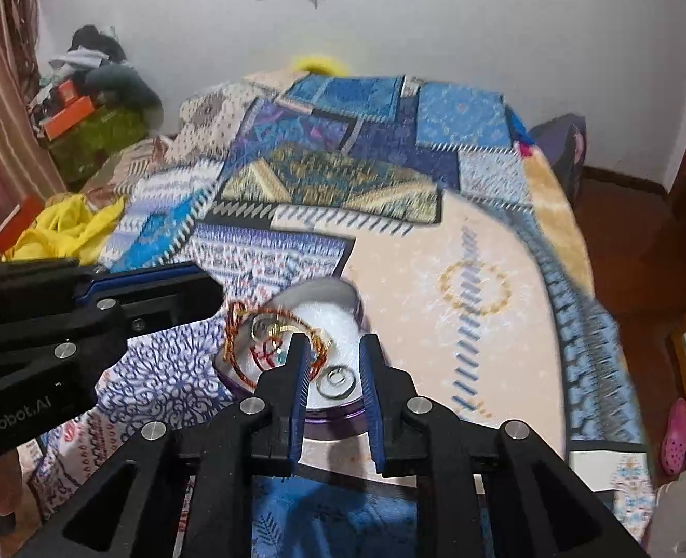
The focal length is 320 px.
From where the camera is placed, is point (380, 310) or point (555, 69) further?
point (555, 69)

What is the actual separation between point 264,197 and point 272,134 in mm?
254

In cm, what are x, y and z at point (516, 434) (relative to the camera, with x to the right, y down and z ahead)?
(4.5, 4.0, 6.6)

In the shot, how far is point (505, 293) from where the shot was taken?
0.212 metres

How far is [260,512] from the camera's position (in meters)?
0.134

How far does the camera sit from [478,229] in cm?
27.6

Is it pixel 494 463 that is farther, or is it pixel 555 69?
pixel 555 69

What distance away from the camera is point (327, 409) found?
0.148 m

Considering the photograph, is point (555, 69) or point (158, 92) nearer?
point (555, 69)

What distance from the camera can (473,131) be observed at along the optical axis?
0.547 meters

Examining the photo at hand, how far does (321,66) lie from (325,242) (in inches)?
50.04

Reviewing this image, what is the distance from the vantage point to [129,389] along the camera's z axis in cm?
18.9

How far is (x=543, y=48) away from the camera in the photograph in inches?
35.27

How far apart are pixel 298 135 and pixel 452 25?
1.020 m

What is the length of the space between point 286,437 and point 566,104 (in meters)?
1.679

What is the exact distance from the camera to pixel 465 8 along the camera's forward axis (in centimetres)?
86.6

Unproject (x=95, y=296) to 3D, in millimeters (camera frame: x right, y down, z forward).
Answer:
(-87, 7, 88)

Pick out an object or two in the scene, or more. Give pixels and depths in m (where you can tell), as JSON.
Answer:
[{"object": "yellow cloth", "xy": [64, 229], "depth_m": 0.501}, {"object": "pink slipper", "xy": [677, 437]}, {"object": "red-and-gold bead bracelet", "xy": [235, 343]}]
